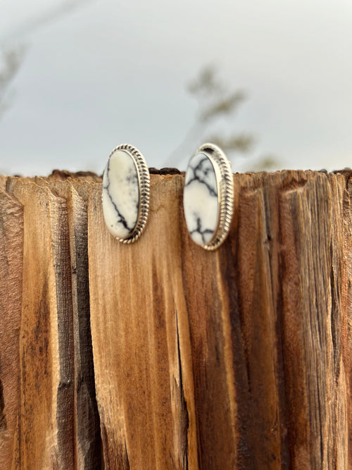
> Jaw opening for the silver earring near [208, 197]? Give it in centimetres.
Roughly 1 centimetre
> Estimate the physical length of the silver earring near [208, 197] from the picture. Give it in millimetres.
Roughly 21 millimetres
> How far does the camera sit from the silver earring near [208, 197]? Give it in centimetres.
Roughly 13 centimetres
